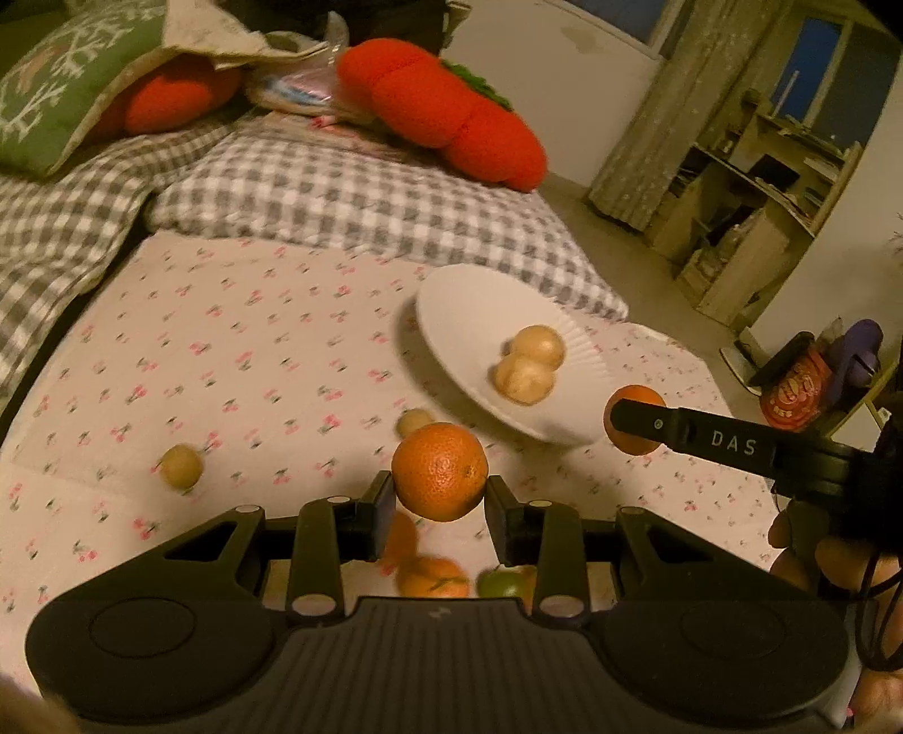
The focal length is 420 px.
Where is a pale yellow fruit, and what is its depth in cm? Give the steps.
Location: (525, 380)
Edge pixels: (495, 369), (550, 391)
Size in the image = √((550 - 495)² + (391 - 369)²) = 59 px
Physical size ≈ 5.0 cm
Distance = focal length × physical size / size in the image = 420 × 5.0 / 59 = 35.6 cm
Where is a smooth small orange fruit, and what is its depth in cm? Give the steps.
Location: (440, 467)
Edge pixels: (426, 518), (451, 424)
Size in the image = √((451 - 426)² + (518 - 424)²) = 97 px
Physical size ≈ 3.5 cm
Distance = focal length × physical size / size in the image = 420 × 3.5 / 97 = 15.2 cm
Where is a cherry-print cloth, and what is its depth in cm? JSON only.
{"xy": [283, 360], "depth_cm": 32.4}
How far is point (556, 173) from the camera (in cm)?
223.4
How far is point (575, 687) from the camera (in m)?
0.042
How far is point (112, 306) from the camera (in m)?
0.294
